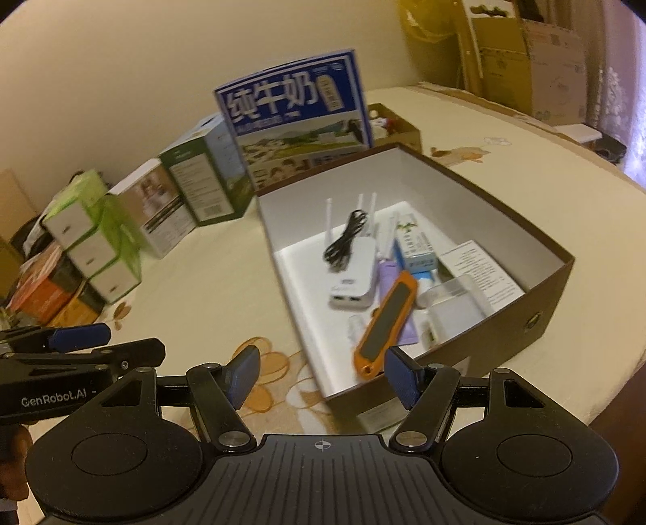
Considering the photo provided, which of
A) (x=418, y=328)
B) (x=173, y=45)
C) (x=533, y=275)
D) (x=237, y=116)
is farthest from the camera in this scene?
(x=173, y=45)

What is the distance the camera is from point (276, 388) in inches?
12.99

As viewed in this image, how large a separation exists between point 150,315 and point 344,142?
17.71 inches

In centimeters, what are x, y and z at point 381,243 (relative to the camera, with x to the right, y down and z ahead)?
(9.1, -5.6, 45.6)

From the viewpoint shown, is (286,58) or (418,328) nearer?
(418,328)

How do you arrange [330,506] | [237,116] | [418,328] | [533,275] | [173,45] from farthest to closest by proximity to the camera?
[173,45] > [237,116] > [418,328] > [533,275] > [330,506]

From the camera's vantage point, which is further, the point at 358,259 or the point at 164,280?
the point at 164,280

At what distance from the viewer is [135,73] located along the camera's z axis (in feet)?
2.659

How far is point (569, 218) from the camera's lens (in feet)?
1.280

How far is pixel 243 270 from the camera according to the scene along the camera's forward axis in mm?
501

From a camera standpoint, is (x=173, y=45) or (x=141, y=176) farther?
(x=173, y=45)

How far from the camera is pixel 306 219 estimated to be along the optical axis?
484mm

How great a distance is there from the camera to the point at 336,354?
0.342 m

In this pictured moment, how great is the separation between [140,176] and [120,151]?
742mm

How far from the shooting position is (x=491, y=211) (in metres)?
0.295

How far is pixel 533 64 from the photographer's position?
59.1 centimetres

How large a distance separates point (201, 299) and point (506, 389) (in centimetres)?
47.8

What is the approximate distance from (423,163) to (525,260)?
0.678ft

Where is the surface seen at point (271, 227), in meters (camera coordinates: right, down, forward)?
(-0.081, -0.083, 0.471)

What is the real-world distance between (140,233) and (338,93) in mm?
491

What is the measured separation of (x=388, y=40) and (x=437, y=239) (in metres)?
1.158

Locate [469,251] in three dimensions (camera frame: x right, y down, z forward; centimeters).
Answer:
(18.4, -3.5, 34.6)

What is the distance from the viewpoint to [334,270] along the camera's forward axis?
380 mm
